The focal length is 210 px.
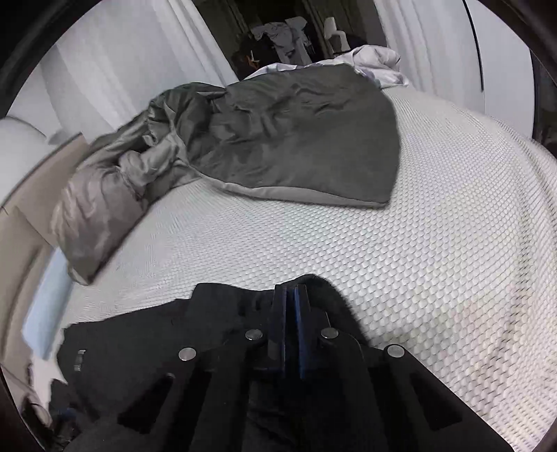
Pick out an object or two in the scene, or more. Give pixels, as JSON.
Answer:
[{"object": "pants", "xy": [216, 313]}]

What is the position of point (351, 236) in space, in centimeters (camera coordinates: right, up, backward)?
(8.2, 0.4, -26.6)

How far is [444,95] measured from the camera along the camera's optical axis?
1.03 meters

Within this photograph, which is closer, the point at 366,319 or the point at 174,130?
the point at 366,319

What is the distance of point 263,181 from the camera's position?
0.39 m

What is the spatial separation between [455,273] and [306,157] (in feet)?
0.98

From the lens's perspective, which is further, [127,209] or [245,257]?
[127,209]

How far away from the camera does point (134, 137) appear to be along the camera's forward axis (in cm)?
59.6

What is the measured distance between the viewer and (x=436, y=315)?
6.23 inches

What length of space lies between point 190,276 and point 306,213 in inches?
8.61

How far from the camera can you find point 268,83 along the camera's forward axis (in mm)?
624

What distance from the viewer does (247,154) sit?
44.5cm

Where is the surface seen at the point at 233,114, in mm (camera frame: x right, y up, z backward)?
(-169, 396, -581)

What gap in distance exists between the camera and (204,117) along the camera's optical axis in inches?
21.09

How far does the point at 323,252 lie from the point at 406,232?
0.11 meters

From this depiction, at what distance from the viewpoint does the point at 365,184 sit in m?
0.29

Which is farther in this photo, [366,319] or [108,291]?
[108,291]

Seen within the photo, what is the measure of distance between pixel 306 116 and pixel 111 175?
0.65 metres
